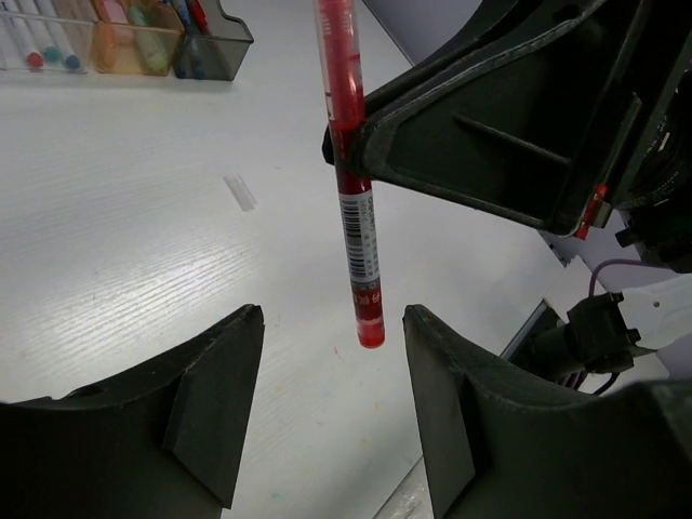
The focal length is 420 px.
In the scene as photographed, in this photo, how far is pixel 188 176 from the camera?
16.69 inches

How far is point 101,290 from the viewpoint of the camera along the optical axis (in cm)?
33.5

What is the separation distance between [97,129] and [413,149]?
0.391 meters

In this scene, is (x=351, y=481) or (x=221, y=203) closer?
(x=351, y=481)

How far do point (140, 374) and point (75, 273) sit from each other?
0.990 ft

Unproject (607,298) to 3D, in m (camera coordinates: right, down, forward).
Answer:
(0.300, 0.039, 0.488)

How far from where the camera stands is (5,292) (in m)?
0.300

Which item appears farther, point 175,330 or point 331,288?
point 331,288

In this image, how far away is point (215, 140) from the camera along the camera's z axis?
0.463 metres

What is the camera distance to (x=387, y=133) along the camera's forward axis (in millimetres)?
105

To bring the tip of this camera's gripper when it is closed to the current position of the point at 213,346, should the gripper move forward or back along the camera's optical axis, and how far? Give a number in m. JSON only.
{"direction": "back", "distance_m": 0.048}

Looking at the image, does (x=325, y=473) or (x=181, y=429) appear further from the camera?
(x=325, y=473)

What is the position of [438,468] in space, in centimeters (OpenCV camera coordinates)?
(2.1, 4.7, 9.7)

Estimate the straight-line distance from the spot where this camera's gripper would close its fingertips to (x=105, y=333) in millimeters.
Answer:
254

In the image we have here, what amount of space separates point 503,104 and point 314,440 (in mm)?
334

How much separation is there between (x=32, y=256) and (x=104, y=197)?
0.252 ft

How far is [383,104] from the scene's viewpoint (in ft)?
0.373

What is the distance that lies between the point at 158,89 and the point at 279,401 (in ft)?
1.149

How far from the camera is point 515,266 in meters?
0.672

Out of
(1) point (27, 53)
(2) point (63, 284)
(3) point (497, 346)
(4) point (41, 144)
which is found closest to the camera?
(2) point (63, 284)

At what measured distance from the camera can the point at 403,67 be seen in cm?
76.5

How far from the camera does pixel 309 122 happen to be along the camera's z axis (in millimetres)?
558

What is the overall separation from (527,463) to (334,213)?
0.466 meters

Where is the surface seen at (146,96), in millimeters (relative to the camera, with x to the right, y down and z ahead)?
(-212, -176, 438)

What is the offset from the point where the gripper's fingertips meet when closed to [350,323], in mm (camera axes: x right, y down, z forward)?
(8, 46, 304)

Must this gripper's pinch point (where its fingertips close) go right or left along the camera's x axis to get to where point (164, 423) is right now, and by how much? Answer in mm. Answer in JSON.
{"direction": "left", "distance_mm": 26}

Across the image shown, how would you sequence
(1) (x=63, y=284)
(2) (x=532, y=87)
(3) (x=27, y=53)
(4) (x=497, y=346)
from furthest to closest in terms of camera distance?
(4) (x=497, y=346), (3) (x=27, y=53), (1) (x=63, y=284), (2) (x=532, y=87)
